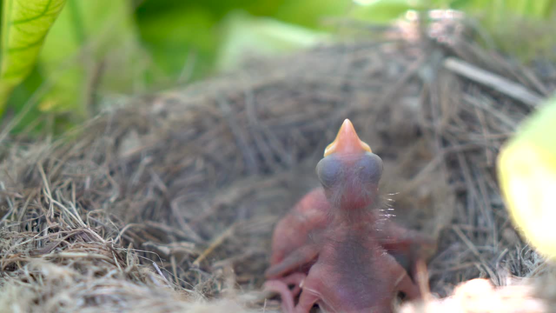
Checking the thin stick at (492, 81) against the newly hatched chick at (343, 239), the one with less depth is the newly hatched chick.
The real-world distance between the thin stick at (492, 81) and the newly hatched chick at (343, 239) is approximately 6.5cm.
